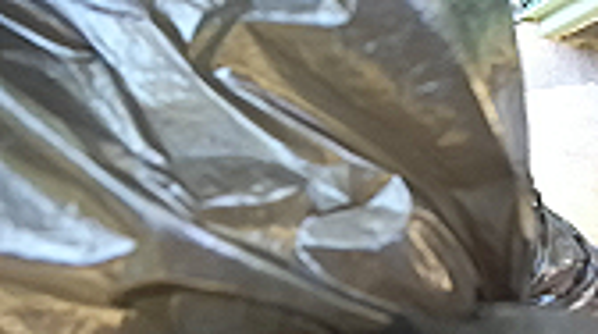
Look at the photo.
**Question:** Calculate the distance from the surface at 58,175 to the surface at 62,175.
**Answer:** 0.1 cm

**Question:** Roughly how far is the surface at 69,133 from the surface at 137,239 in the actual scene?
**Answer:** 4.6 cm

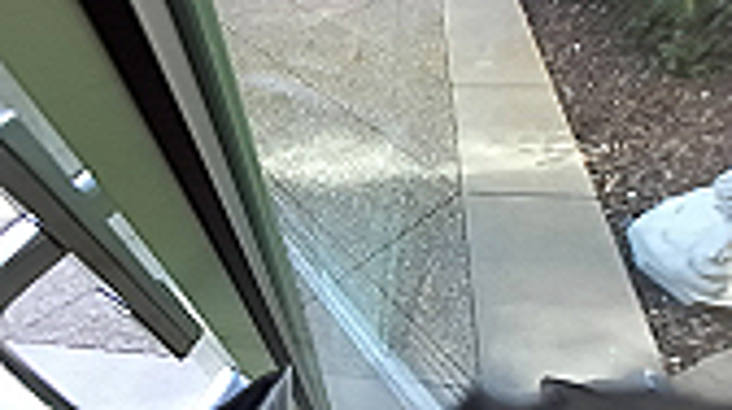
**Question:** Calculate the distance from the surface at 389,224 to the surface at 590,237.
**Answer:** 76.1 cm

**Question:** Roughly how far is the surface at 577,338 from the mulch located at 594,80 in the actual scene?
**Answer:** 122.6 cm

